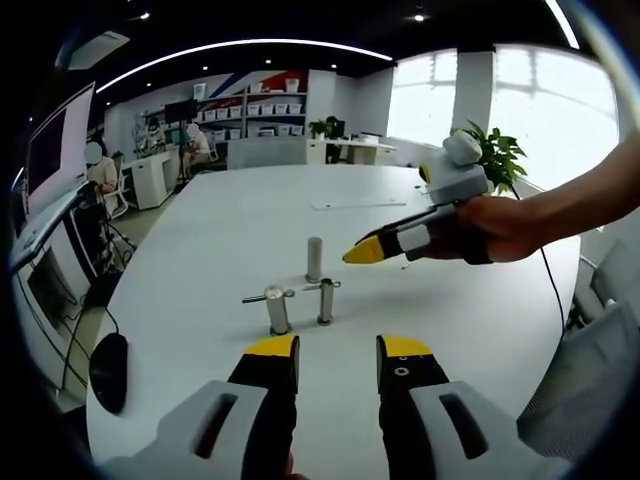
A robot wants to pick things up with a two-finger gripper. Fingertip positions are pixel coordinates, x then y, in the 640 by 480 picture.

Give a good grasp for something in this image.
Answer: [[300, 261], [327, 257]]

